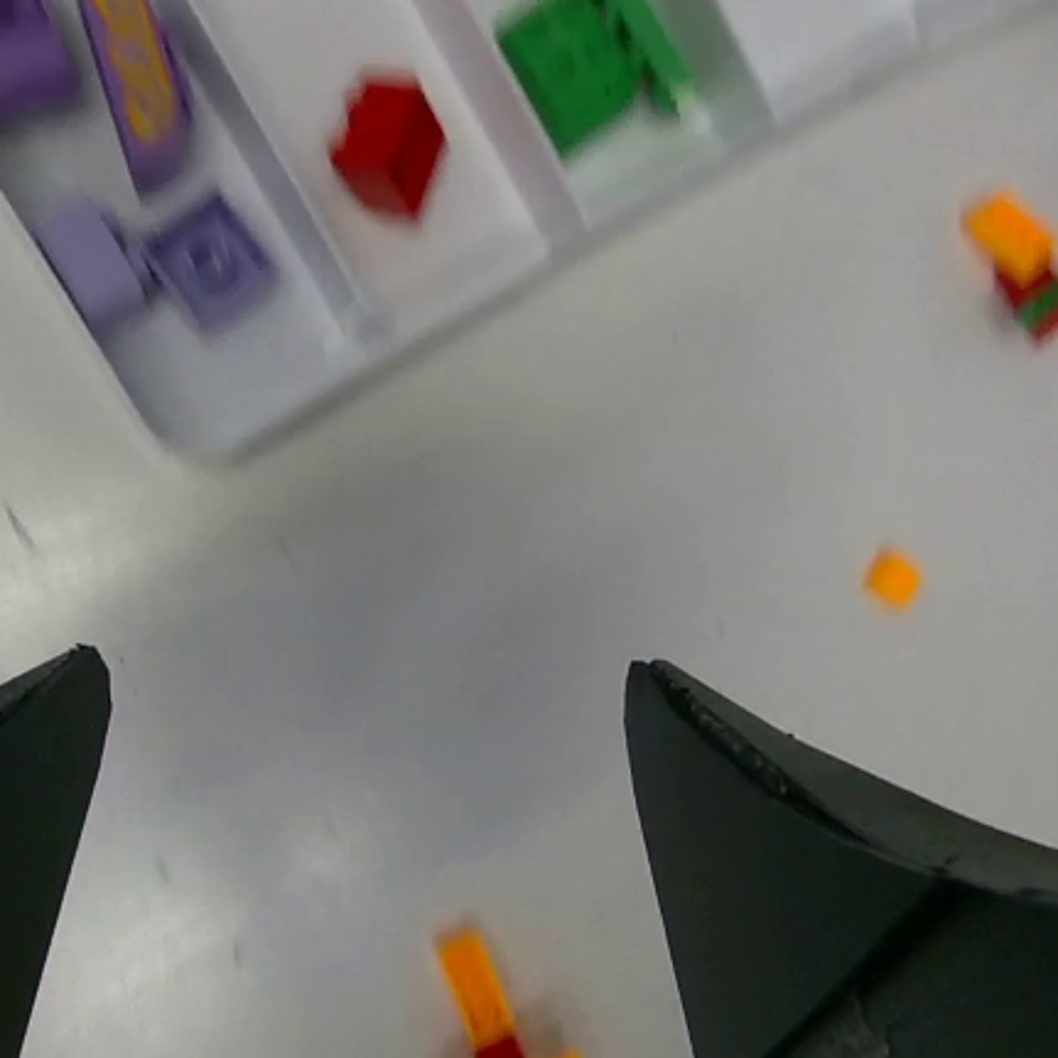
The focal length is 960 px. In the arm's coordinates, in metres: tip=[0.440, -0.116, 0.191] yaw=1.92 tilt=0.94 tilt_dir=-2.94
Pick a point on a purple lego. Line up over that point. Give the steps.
Purple lego: at (141, 74)
Spot straight below the gripper: (282, 634)
Gap right in the picture ≈ -0.049 m
Gap up in the picture ≈ 0.165 m
Picture right, in the arm's axes = (cos(yaw), sin(yaw)) = (cos(1.92), sin(1.92)) = (-0.342, 0.940)
Picture up, in the arm's axes = (-sin(yaw), cos(yaw)) = (-0.940, -0.342)
Move = gap right × picture right + gap up × picture up = -0.049 × (-0.342, 0.940) + 0.165 × (-0.940, -0.342) = (-0.138, -0.102) m
New position = tip + move = (0.440, -0.116) + (-0.138, -0.102) = (0.302, -0.218) m
Distance to move = √((-0.138)² + (-0.102)²) = 0.172 m
Lined up before the move (within 0.02 m)? 0.172 ≥ 0.02, so no
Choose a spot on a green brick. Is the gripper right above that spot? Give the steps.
Green brick: at (578, 74)
Spot straight below the gripper: (282, 634)
Gap right in the picture ≈ 0.092 m
Gap up in the picture ≈ 0.188 m
Picture right, in the arm's axes = (cos(yaw), sin(yaw)) = (cos(1.92), sin(1.92)) = (-0.342, 0.940)
Picture up, in the arm's axes = (-sin(yaw), cos(yaw)) = (-0.940, -0.342)
Move = gap right × picture right + gap up × picture up = 0.092 × (-0.342, 0.940) + 0.188 × (-0.940, -0.342) = (-0.208, 0.022) m
New position = tip + move = (0.440, -0.116) + (-0.208, 0.022) = (0.232, -0.094) m
Distance to move = √((-0.208)² + 0.022²) = 0.209 m
Lined up (within 0.02 m)? 0.209 ≥ 0.02, so no
